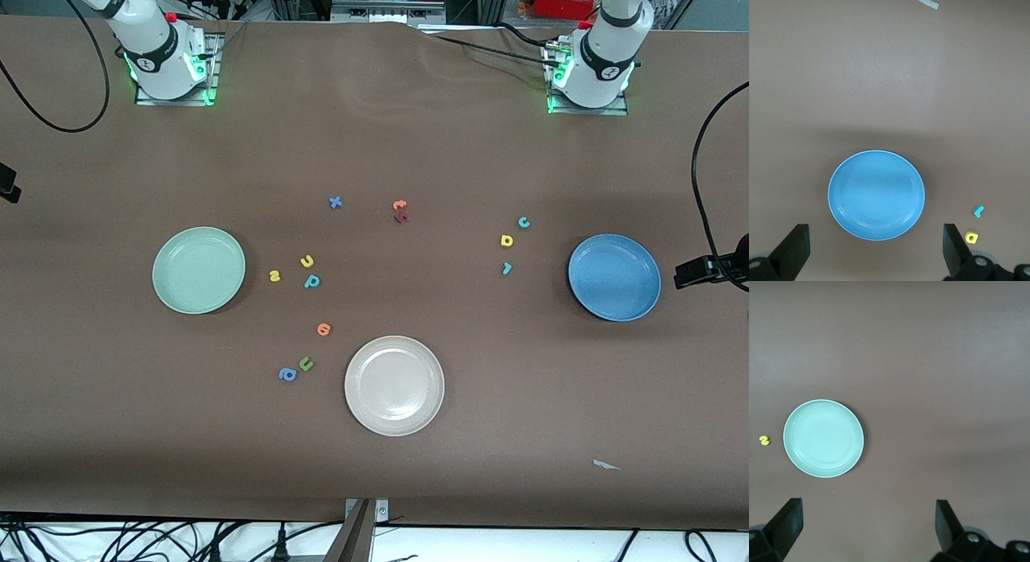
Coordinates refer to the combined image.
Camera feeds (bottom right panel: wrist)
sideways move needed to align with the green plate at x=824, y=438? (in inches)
My estimate is 5.7 inches left.
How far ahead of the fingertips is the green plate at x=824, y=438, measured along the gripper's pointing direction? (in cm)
The green plate at x=824, y=438 is 41.6 centimeters ahead.
